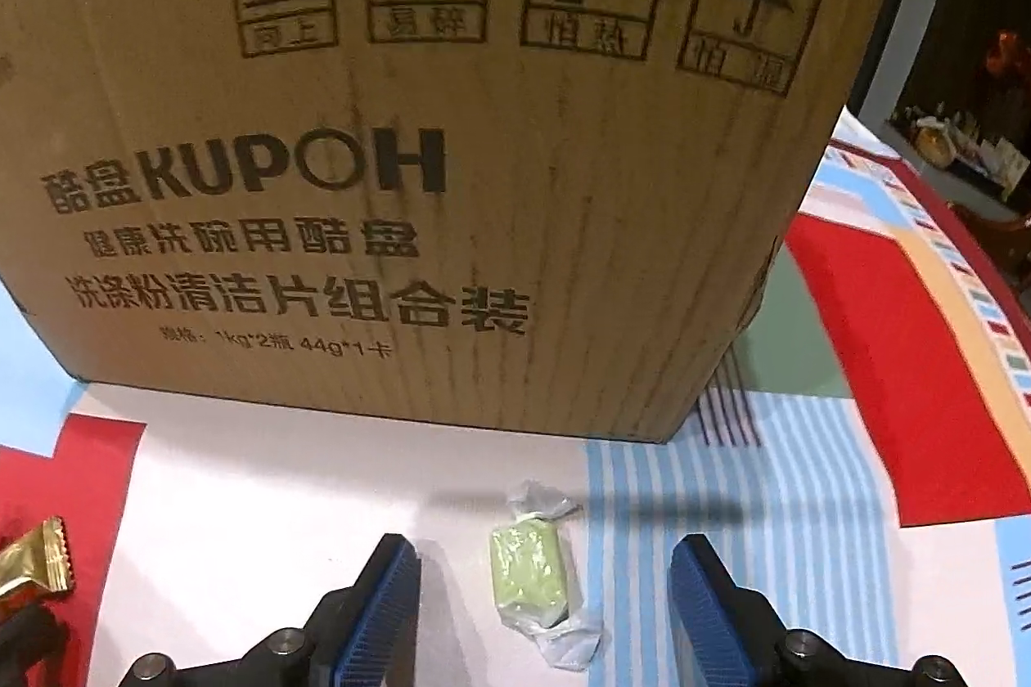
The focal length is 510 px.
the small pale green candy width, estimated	1.7cm
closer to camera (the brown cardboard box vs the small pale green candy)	the brown cardboard box
